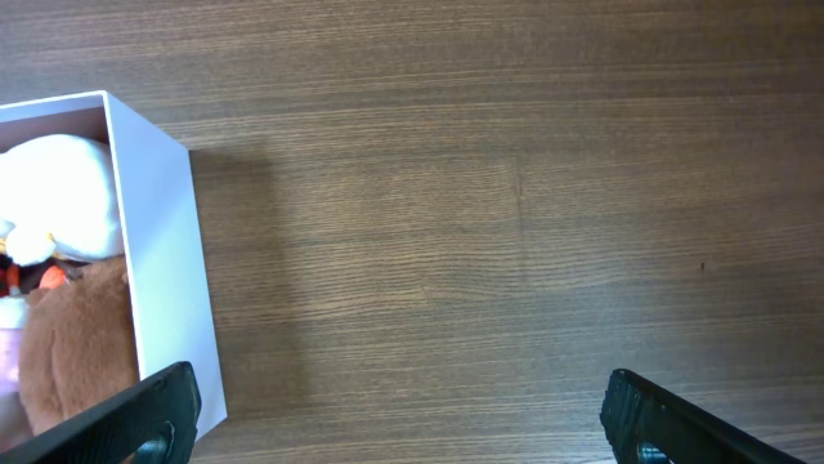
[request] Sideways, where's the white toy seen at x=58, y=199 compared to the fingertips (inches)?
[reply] 7.3 inches to the left
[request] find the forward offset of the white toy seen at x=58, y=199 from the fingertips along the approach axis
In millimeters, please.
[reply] About 134 millimeters
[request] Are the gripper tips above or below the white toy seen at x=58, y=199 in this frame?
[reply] Below
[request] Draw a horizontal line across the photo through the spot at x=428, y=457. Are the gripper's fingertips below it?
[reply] No
